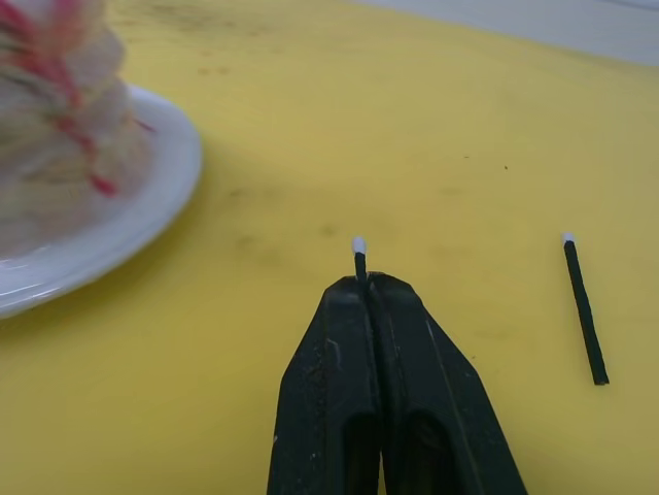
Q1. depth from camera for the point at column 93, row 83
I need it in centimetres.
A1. 10.2 cm

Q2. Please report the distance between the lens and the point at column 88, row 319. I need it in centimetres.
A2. 11.1 cm

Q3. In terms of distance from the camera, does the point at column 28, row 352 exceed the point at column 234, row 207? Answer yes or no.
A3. no

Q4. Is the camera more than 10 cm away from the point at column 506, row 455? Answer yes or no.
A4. no

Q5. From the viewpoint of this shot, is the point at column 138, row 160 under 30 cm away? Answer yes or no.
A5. yes

